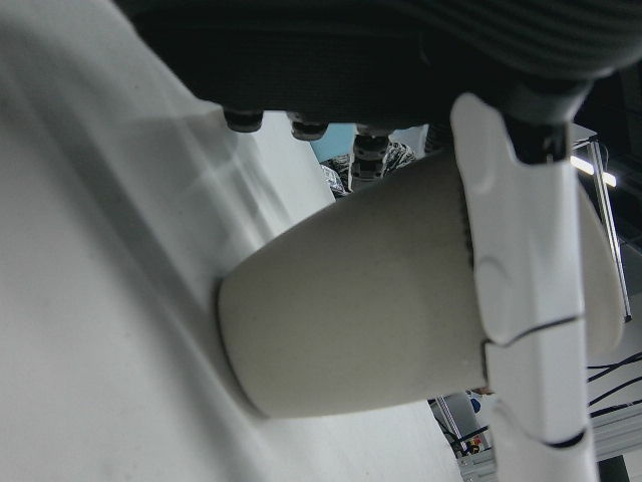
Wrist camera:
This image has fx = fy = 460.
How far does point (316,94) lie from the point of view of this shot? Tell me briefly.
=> Depth: 0.092m.
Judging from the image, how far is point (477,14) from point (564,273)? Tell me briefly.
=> Roughly 0.045m in a straight line.
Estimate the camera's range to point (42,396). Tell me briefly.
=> 0.079m from the camera.
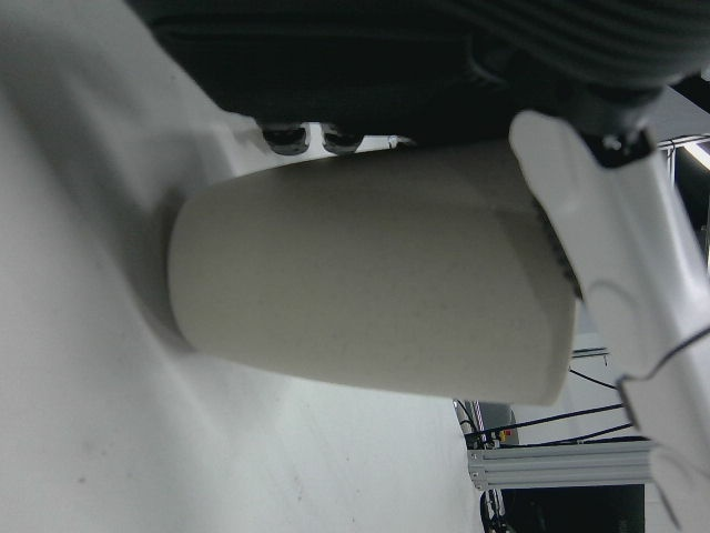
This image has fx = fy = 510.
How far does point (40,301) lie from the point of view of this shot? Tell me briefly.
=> Depth: 0.113m.
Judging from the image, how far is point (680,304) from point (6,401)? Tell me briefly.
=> Roughly 0.124m in a straight line.
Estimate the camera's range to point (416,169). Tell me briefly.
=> 0.117m from the camera.
